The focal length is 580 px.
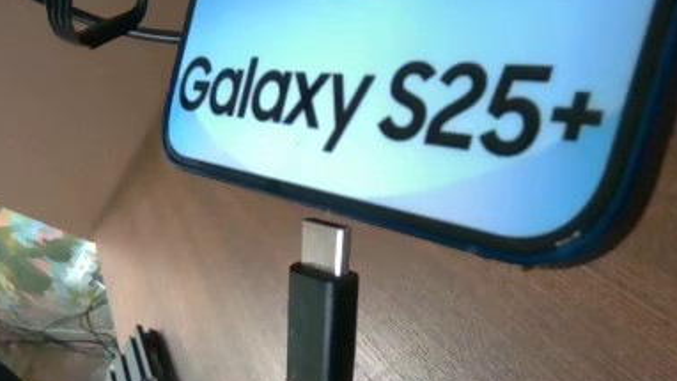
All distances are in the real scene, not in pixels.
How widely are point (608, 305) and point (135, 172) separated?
2.227ft

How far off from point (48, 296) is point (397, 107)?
2.752 metres

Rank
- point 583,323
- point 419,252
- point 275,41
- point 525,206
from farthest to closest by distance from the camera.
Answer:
point 419,252 > point 583,323 > point 275,41 > point 525,206

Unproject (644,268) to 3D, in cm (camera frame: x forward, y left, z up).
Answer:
(23.3, -12.4, -3.2)

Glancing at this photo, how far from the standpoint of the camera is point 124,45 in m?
0.753

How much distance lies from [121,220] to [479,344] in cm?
58.7

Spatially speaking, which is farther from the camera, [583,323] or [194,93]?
[583,323]

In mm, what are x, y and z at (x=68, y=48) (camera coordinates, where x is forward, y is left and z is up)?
(726, 338, 177)

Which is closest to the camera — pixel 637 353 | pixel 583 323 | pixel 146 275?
pixel 637 353

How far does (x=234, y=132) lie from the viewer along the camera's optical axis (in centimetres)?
8.5

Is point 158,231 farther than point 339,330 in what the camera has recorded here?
Yes

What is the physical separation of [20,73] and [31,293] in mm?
2035

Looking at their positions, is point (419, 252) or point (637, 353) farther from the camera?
point (419, 252)

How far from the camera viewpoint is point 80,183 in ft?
2.595

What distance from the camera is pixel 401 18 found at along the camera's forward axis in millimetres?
69

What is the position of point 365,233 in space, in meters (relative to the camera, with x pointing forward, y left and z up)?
(0.372, -0.018, -0.028)

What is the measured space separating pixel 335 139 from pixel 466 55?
0.061ft

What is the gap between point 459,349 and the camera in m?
0.279

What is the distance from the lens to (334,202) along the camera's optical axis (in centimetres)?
7.0

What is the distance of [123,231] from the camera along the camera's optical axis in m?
0.726

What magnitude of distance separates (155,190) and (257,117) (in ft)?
2.132

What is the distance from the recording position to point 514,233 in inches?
2.14

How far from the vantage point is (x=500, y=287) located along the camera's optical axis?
0.278 m
